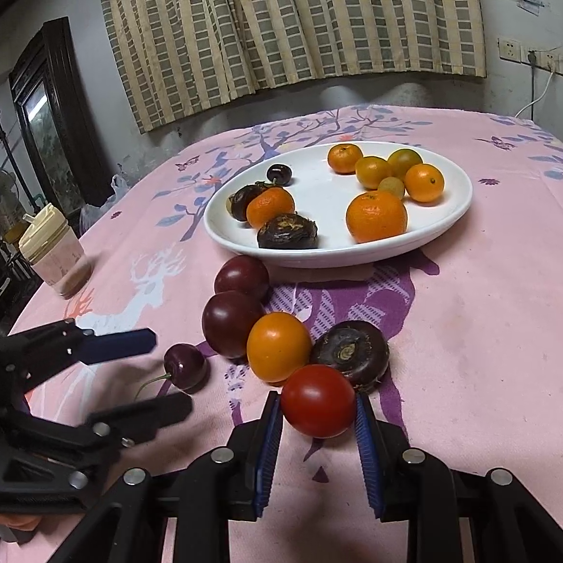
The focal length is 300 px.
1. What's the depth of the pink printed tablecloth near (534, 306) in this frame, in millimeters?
160 mm
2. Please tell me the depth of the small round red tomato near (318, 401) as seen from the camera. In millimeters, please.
107 mm
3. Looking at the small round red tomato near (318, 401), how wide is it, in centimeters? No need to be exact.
3 cm
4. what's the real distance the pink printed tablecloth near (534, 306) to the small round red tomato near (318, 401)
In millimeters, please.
158 mm
